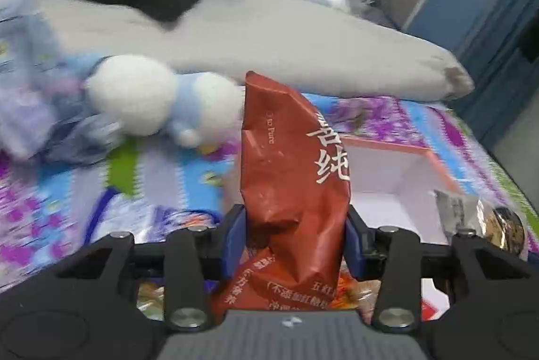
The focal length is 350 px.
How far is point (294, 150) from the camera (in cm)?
14.6
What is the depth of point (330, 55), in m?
0.829
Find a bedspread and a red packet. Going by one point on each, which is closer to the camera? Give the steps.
Bedspread: pixel (20, 218), depth ≈ 30.7 cm
Red packet: pixel (295, 167), depth ≈ 14.3 cm
Depths: 14.3 < 30.7
Answer: red packet
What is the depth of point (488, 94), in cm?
225.4
